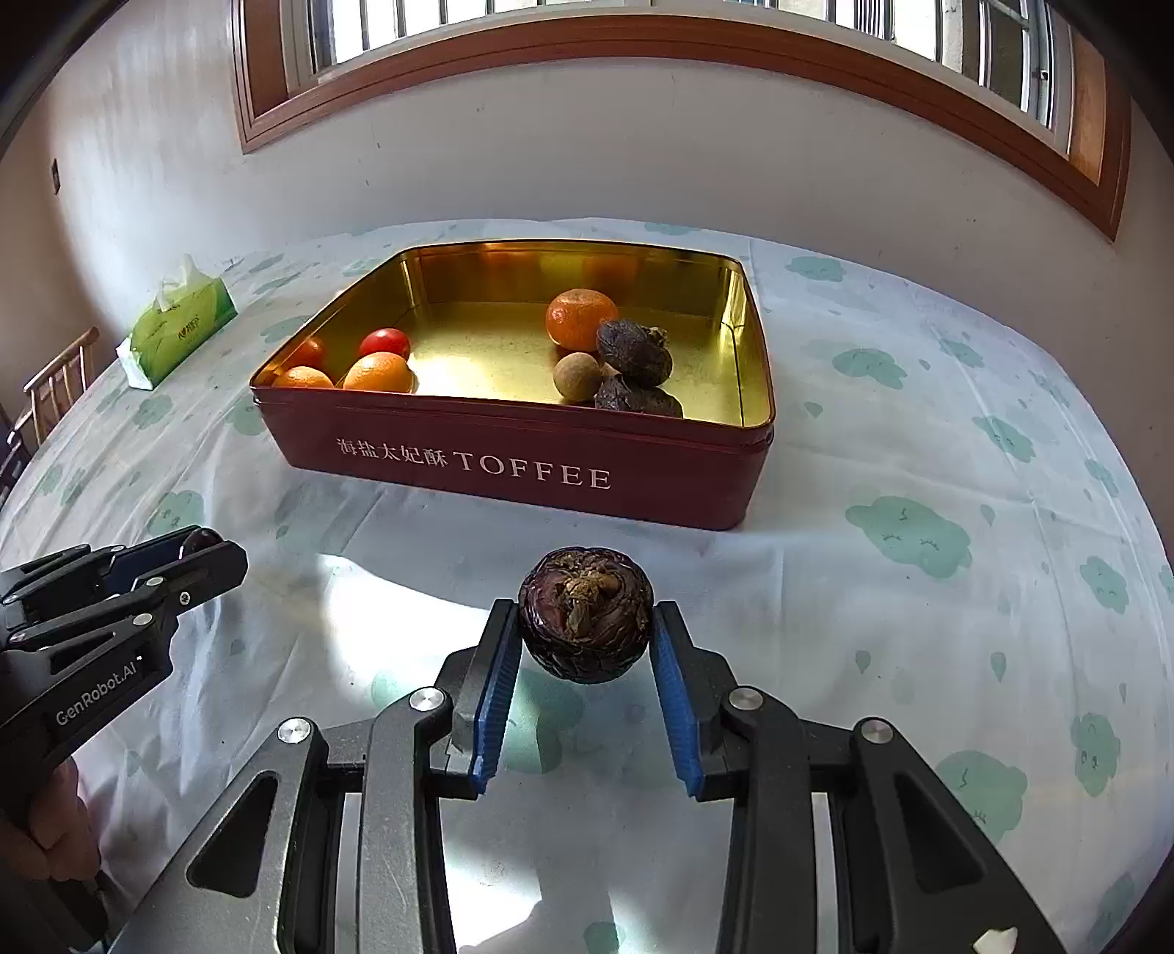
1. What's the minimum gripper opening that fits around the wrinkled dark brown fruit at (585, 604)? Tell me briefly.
Something like 1.3 inches.
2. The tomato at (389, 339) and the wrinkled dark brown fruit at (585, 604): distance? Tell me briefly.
Somewhere around 8.0 inches.
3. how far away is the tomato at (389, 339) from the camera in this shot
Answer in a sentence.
I'd say 9.1 inches.
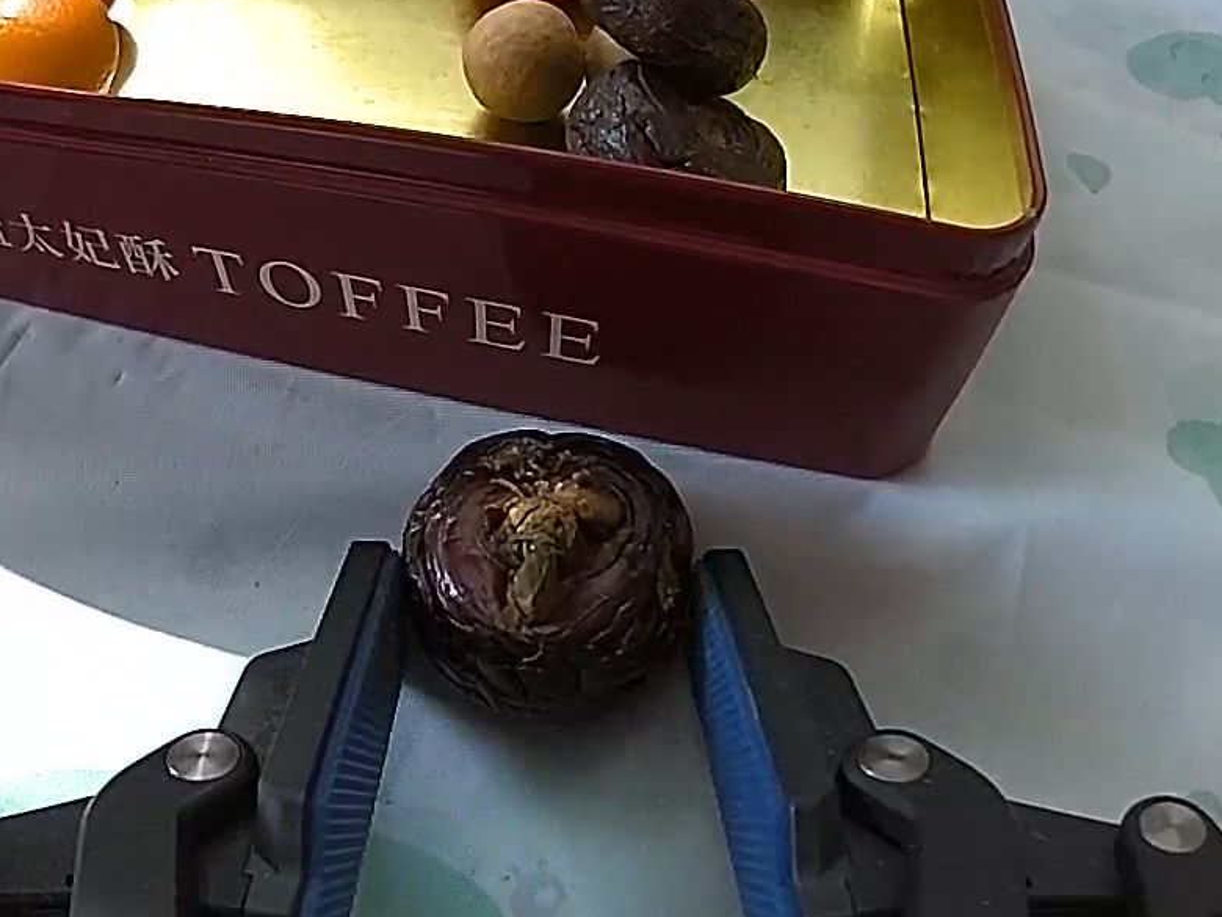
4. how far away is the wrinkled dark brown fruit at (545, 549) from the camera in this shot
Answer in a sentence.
I'd say 4.2 inches.
